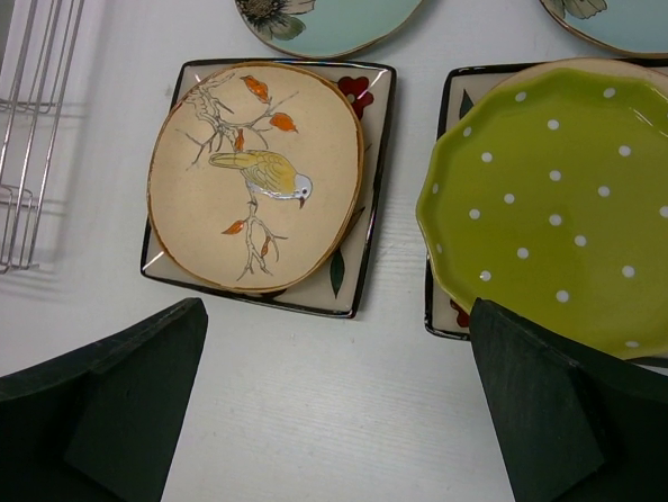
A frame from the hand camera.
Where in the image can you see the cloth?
not visible
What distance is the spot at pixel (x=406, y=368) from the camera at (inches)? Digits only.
13.8
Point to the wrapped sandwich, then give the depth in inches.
no wrapped sandwich in this image
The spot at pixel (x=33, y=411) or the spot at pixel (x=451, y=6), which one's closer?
spot at pixel (x=33, y=411)
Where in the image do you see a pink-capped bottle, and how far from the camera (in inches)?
not in frame
